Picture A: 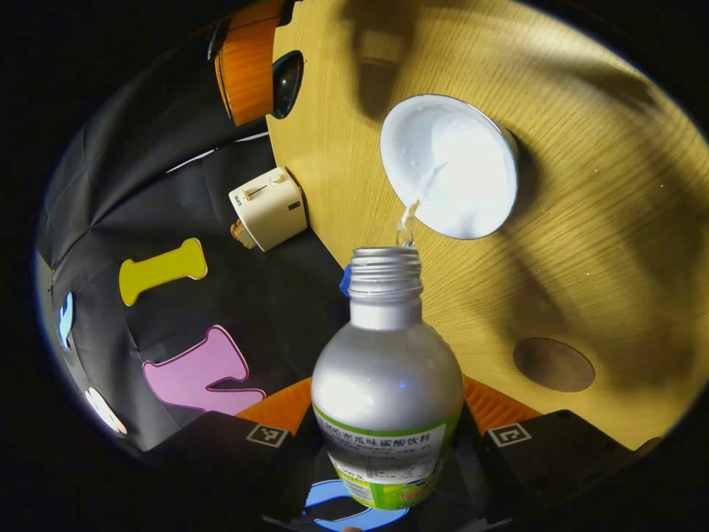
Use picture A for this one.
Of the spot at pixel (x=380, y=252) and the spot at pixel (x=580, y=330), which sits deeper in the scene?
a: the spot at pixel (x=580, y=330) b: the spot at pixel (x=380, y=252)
a

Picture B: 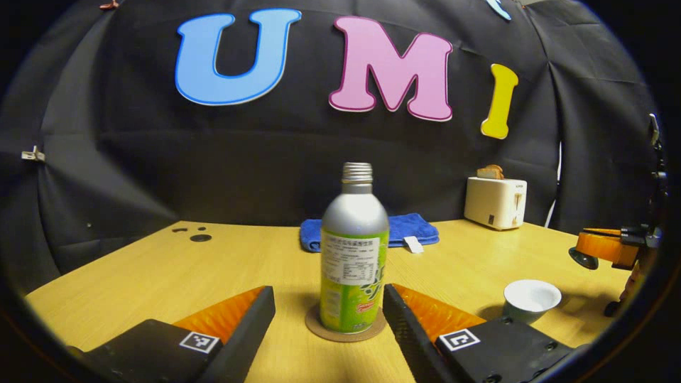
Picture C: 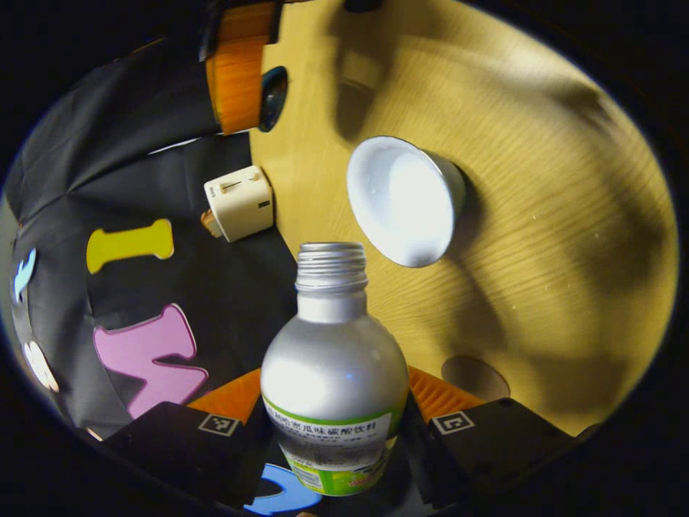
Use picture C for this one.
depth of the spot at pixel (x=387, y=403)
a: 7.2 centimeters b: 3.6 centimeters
a

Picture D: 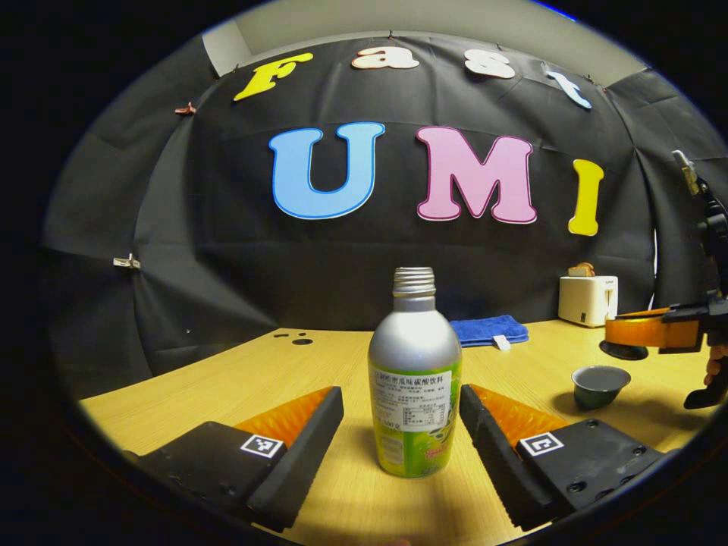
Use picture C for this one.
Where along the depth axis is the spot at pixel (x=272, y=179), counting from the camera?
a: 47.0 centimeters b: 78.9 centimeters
a

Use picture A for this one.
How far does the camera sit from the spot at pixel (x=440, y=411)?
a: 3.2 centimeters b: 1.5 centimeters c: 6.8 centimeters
c

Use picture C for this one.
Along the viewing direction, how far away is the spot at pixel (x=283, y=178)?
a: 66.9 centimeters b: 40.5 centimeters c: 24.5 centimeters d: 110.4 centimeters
b

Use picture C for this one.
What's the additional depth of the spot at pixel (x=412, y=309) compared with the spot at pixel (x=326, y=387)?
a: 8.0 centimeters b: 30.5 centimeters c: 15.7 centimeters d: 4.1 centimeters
c

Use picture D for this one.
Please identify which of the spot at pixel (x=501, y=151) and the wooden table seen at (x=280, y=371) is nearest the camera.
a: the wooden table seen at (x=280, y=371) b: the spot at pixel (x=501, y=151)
a

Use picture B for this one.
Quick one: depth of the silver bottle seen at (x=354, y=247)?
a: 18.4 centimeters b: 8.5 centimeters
a

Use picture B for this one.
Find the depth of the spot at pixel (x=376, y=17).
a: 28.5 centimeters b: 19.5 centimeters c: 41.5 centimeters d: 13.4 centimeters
c

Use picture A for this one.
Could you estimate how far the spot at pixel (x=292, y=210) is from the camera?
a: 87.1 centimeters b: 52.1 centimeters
b

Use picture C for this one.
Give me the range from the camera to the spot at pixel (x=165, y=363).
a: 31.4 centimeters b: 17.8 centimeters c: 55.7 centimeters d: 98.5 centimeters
a

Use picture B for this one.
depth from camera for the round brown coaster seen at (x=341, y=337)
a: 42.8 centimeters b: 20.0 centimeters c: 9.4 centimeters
b

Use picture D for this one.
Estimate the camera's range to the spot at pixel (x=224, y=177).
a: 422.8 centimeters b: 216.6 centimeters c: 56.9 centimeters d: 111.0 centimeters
c

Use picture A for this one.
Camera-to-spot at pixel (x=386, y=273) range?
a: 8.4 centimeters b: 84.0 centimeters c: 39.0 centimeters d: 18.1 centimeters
a

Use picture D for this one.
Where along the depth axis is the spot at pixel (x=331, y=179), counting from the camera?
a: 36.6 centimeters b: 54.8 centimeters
b

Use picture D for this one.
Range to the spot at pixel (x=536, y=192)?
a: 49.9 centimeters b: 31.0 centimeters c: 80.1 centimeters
a

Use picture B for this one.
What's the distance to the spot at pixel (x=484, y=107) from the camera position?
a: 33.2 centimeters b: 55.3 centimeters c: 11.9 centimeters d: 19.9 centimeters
b

